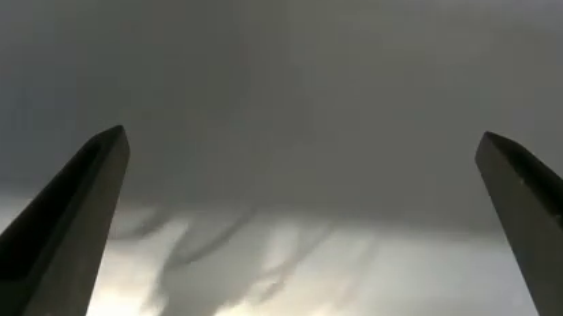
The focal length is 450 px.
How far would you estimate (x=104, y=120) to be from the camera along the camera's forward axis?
0.25m

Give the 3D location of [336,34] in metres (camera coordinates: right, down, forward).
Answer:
(0.035, -0.079, 0.290)

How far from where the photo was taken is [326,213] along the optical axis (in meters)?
0.27

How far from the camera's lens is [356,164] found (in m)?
0.28

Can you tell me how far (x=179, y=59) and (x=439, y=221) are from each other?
0.625ft

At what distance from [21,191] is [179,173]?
0.08 metres

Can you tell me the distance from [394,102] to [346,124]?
37mm

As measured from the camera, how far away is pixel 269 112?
10.71 inches

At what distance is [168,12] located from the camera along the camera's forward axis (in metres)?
0.26

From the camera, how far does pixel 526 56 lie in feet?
1.08

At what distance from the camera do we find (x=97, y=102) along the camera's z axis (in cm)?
24.9

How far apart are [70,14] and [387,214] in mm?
221

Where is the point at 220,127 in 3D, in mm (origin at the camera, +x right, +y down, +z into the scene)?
(-36, -18, 264)

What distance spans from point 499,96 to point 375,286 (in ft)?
0.52

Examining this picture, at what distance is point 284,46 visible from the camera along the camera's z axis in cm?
28.0

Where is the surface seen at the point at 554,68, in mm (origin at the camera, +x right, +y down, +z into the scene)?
(199, -65, 332)

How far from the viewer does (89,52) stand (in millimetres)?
251

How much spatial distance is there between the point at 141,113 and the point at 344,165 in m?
0.12
